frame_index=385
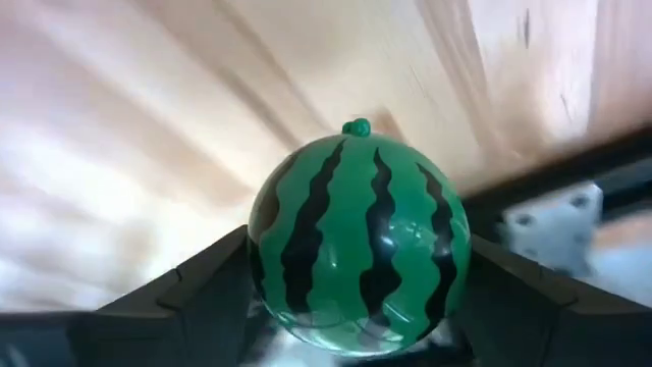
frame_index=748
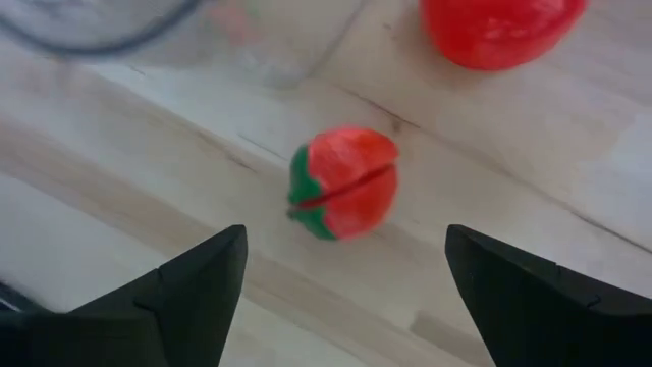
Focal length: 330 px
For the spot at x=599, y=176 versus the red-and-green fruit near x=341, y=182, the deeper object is the spot at x=599, y=176.
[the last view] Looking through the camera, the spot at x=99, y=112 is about 17 cm away.
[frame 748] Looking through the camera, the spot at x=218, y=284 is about 8 cm away.
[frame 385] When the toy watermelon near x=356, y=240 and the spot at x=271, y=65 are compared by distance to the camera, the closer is the toy watermelon near x=356, y=240.
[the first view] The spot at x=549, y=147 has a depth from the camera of 19 cm.
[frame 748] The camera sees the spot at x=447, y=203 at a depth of 15 cm.
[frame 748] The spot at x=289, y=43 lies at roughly 15 cm from the camera.
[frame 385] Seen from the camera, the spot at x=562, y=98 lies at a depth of 16 cm.
